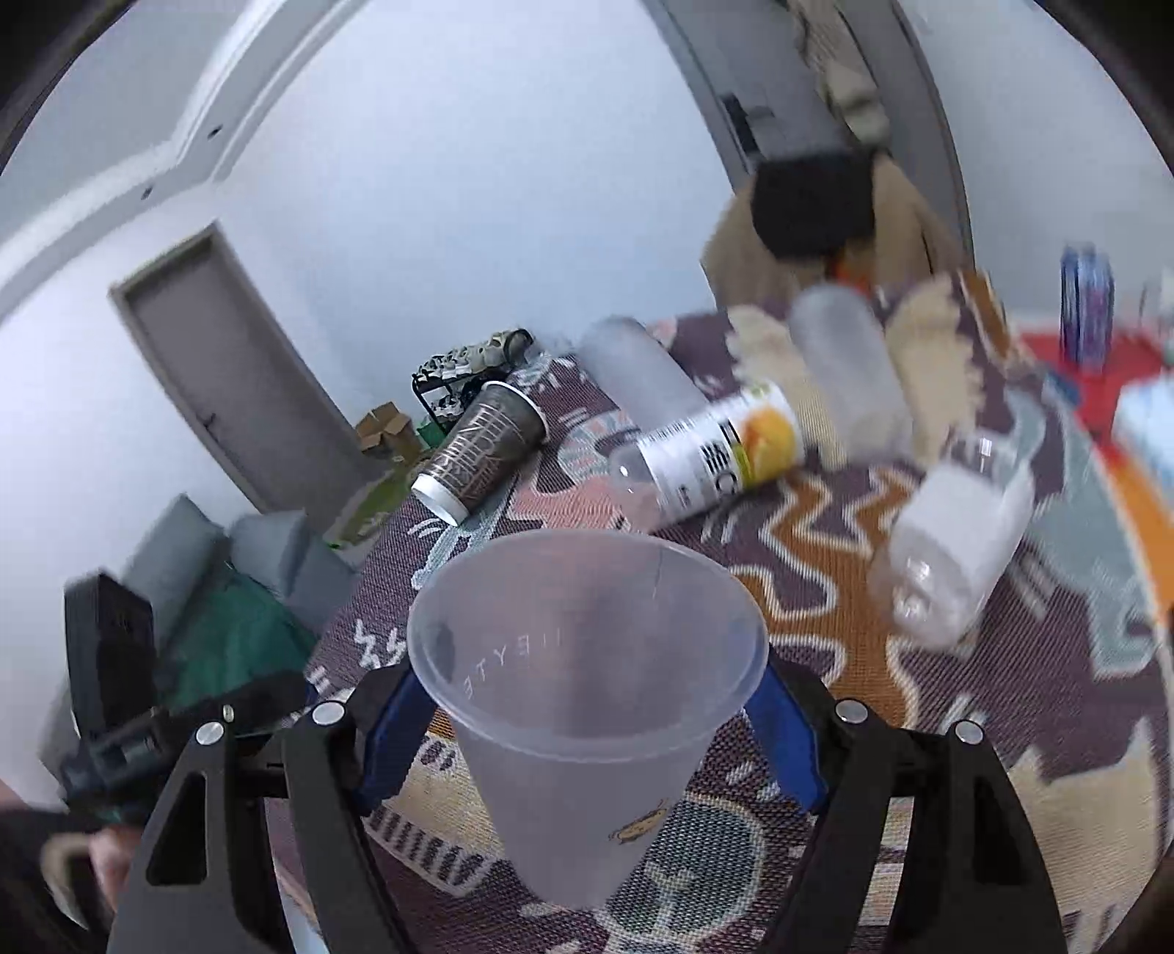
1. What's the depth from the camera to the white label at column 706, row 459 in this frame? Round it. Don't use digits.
twenty-eight centimetres
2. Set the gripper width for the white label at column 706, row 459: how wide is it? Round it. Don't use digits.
six centimetres
